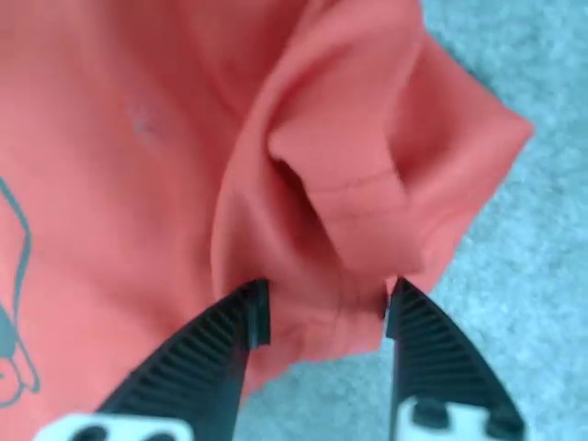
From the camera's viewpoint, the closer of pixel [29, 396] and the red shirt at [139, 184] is the red shirt at [139, 184].
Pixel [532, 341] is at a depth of 6 inches.
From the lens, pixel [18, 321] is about 6 inches away.
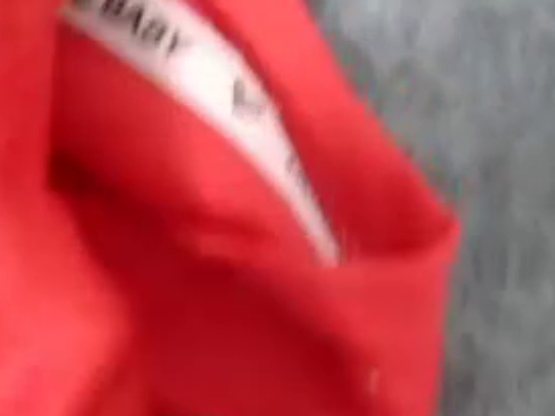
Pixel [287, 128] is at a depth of 5 inches.
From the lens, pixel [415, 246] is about 5 inches away.
